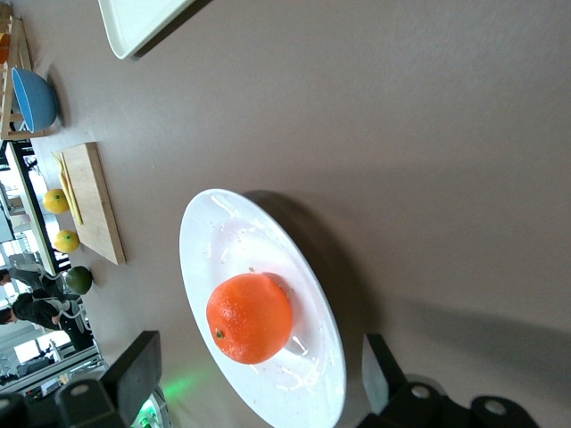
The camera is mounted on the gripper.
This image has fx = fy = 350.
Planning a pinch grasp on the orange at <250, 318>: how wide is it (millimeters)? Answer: 69 millimeters
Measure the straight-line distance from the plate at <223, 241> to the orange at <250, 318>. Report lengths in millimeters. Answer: 94 millimeters
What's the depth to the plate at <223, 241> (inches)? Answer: 13.2 inches
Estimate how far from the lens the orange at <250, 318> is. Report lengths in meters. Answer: 0.267 meters
